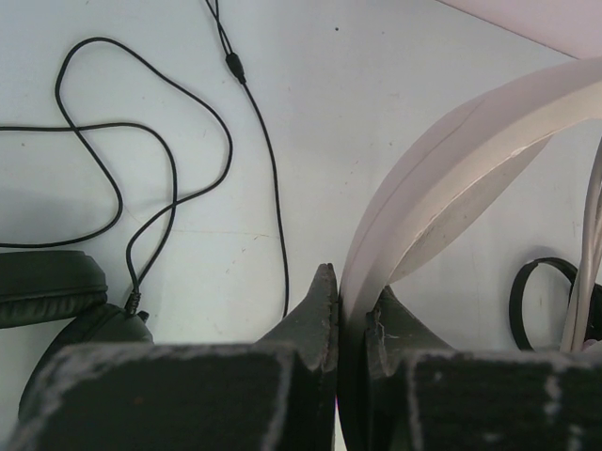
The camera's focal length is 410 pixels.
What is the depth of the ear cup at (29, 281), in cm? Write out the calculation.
True span ≈ 5.2 cm
Edges: (27, 251), (34, 322)
Apparent span = sqrt((34 - 27)^2 + (322 - 251)^2) = 71 px
Depth = focal length * true span / apparent span = 410 * 5.2 / 71 = 30.0 cm
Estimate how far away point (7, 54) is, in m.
0.380
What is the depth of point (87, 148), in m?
0.388
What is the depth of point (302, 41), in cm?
50.5
